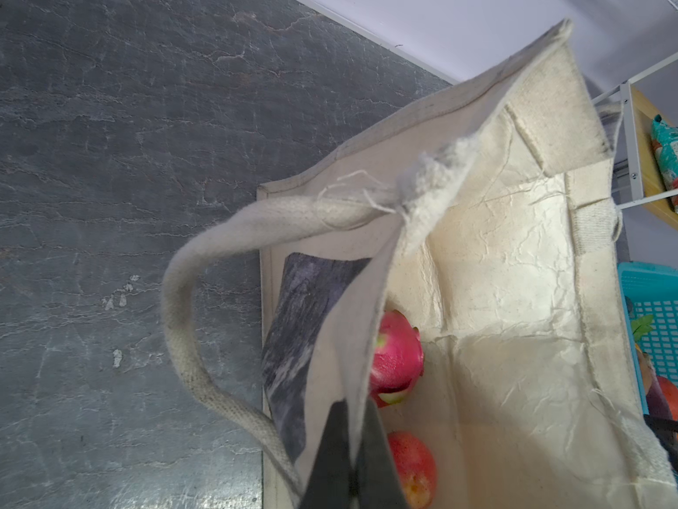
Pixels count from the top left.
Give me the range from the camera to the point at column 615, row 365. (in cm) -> About 23.9 cm
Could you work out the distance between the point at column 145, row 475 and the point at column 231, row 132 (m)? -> About 0.332 m
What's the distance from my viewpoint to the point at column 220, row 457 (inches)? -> About 11.3 in
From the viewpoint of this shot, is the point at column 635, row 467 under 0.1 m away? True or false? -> False
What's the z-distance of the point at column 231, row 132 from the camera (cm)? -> About 35.5 cm
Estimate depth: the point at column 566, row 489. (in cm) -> About 21.9 cm
